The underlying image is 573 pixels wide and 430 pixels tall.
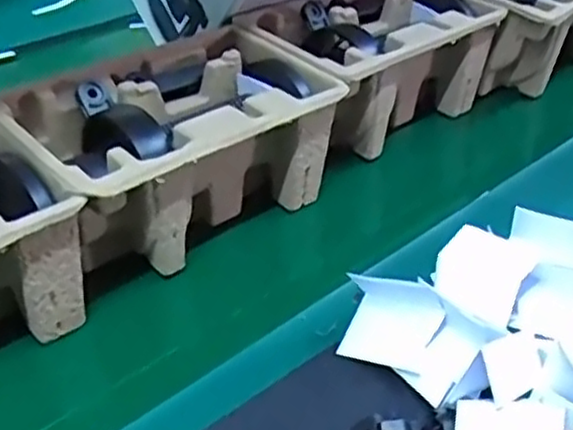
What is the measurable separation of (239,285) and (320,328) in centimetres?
13.4

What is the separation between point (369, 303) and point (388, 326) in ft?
0.062

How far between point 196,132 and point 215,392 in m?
0.170

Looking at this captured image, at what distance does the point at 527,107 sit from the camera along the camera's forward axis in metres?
0.752

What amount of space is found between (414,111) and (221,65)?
0.218 meters

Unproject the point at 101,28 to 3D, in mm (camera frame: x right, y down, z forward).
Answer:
(-238, -241, 943)

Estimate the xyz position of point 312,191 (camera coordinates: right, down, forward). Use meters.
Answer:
(0.022, -0.019, 0.593)

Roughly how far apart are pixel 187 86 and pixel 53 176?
0.553 ft

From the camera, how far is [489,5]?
2.221 feet

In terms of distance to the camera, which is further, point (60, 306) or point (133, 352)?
point (133, 352)

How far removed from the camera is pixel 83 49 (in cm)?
97.5

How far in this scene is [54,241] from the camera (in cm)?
43.6

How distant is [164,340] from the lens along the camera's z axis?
1.763 ft

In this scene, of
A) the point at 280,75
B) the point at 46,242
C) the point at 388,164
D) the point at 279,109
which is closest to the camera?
the point at 46,242

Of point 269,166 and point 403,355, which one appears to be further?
point 269,166

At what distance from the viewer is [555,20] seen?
64.7cm

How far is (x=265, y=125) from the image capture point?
1.636 feet

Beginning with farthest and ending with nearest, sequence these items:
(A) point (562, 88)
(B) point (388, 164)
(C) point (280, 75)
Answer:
(A) point (562, 88) > (B) point (388, 164) > (C) point (280, 75)

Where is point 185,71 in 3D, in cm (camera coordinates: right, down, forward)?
(-8.1, -11.5, 58.4)

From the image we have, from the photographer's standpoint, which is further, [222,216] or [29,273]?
[222,216]

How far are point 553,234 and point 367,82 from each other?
0.192 m

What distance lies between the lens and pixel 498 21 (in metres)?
0.661

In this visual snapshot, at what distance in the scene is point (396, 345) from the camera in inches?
17.62
